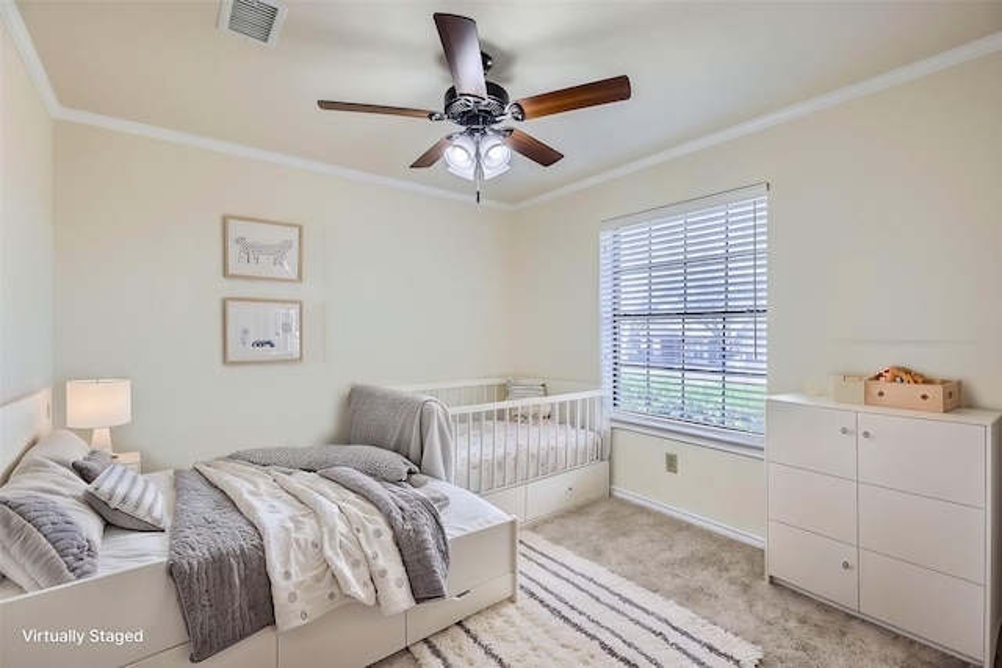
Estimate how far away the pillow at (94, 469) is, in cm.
182.7
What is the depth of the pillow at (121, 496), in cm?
167.0
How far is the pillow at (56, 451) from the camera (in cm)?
195.3
